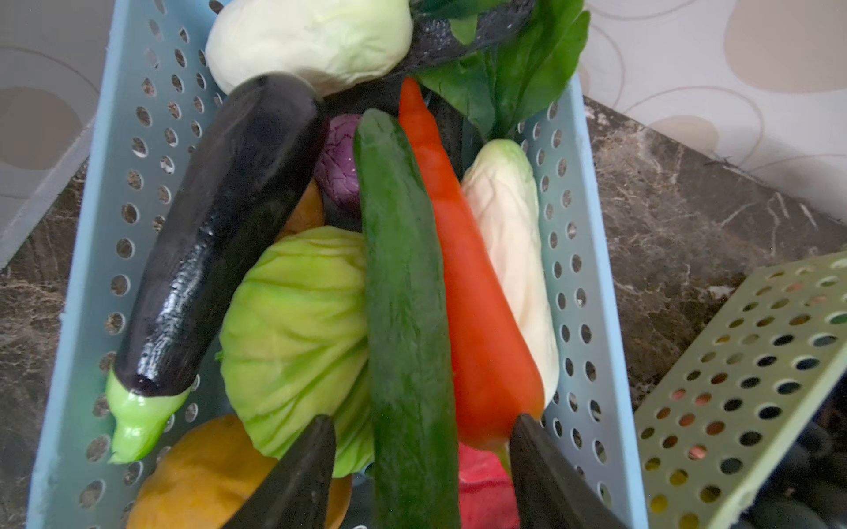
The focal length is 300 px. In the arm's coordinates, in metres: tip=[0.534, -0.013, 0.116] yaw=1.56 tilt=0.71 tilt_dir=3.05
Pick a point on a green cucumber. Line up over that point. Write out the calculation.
Green cucumber: pixel (403, 298)
Going straight down, the gripper lands at: (417, 435)
Gap right in the picture ≈ -0.004 m
Gap up in the picture ≈ 0.039 m
Picture right, in the arm's axes = (cos(yaw), sin(yaw)) = (cos(1.56), sin(1.56)) = (0.011, 1.000)
Picture up, in the arm's axes = (-sin(yaw), cos(yaw)) = (-1.000, 0.011)
Move = gap right × picture right + gap up × picture up = -0.004 × (0.011, 1.000) + 0.039 × (-1.000, 0.011) = (-0.039, -0.004) m
Goal = tip + move = (0.534, -0.013) + (-0.039, -0.004) = (0.495, -0.017) m
Length of the move = √((-0.039)² + (-0.004)²) = 0.039 m
Lined up to begin with (within 0.02 m)? 0.039 ≥ 0.02, so no
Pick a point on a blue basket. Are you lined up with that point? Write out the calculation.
Blue basket: pixel (578, 274)
Going straight down, the gripper lands at: (417, 435)
Gap right in the picture ≈ 0.076 m
Gap up in the picture ≈ 0.055 m
Picture right, in the arm's axes = (cos(yaw), sin(yaw)) = (cos(1.56), sin(1.56)) = (0.011, 1.000)
Picture up, in the arm's axes = (-sin(yaw), cos(yaw)) = (-1.000, 0.011)
Move = gap right × picture right + gap up × picture up = 0.076 × (0.011, 1.000) + 0.055 × (-1.000, 0.011) = (-0.054, 0.077) m
Goal = tip + move = (0.534, -0.013) + (-0.054, 0.077) = (0.480, 0.064) m
Length of the move = √((-0.054)² + 0.077²) = 0.094 m
Lined up (within 0.02 m)? 0.094 ≥ 0.02, so no
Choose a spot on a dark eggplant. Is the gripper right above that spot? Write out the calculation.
Dark eggplant: pixel (220, 238)
Going straight down, the gripper lands at: (417, 435)
Gap right in the picture ≈ -0.076 m
Gap up in the picture ≈ 0.063 m
Picture right, in the arm's axes = (cos(yaw), sin(yaw)) = (cos(1.56), sin(1.56)) = (0.011, 1.000)
Picture up, in the arm's axes = (-sin(yaw), cos(yaw)) = (-1.000, 0.011)
Move = gap right × picture right + gap up × picture up = -0.076 × (0.011, 1.000) + 0.063 × (-1.000, 0.011) = (-0.064, -0.075) m
Goal = tip + move = (0.534, -0.013) + (-0.064, -0.075) = (0.470, -0.088) m
Length of the move = √((-0.064)² + (-0.075)²) = 0.099 m
Lined up (within 0.02 m)? 0.099 ≥ 0.02, so no
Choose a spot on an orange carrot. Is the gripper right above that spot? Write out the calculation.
Orange carrot: pixel (467, 283)
Going straight down, the gripper lands at: (417, 435)
Gap right in the picture ≈ 0.020 m
Gap up in the picture ≈ 0.047 m
Picture right, in the arm's axes = (cos(yaw), sin(yaw)) = (cos(1.56), sin(1.56)) = (0.011, 1.000)
Picture up, in the arm's axes = (-sin(yaw), cos(yaw)) = (-1.000, 0.011)
Move = gap right × picture right + gap up × picture up = 0.020 × (0.011, 1.000) + 0.047 × (-1.000, 0.011) = (-0.047, 0.021) m
Goal = tip + move = (0.534, -0.013) + (-0.047, 0.021) = (0.487, 0.008) m
Length of the move = √((-0.047)² + 0.021²) = 0.051 m
Lined up (within 0.02 m)? 0.051 ≥ 0.02, so no
